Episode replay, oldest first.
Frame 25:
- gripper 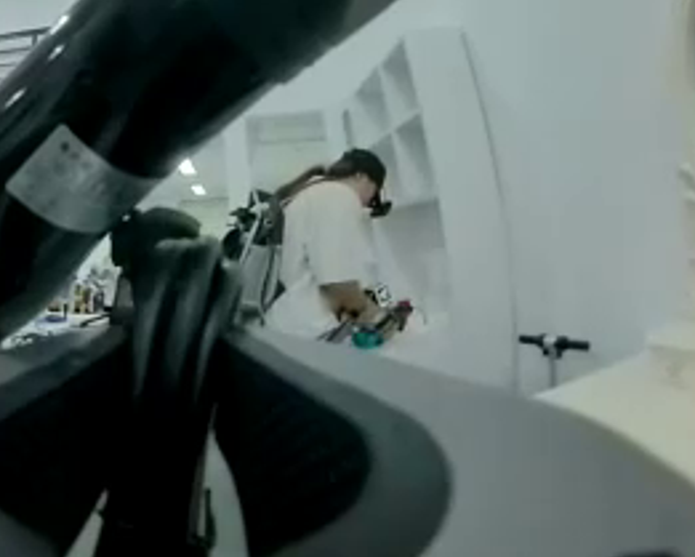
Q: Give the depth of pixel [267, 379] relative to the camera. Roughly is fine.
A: 0.1 m.
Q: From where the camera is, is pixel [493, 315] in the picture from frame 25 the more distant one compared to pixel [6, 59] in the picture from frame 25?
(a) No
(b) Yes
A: (a)
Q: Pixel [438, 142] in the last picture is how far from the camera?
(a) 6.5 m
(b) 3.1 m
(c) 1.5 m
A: (c)
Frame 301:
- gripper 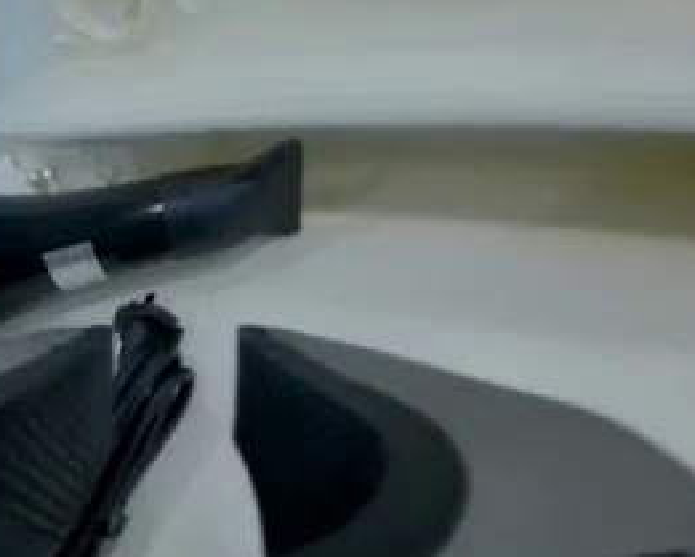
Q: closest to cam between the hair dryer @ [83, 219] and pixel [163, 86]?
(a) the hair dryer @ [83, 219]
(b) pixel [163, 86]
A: (a)
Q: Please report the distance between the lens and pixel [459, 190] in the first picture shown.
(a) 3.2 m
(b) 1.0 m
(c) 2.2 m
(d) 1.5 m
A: (d)
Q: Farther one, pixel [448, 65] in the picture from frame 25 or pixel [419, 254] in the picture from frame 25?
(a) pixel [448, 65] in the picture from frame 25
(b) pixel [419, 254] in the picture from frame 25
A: (b)
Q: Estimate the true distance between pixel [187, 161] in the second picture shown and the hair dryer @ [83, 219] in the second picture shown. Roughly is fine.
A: 0.1 m.
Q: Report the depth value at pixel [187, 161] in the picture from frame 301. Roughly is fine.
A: 0.2 m.
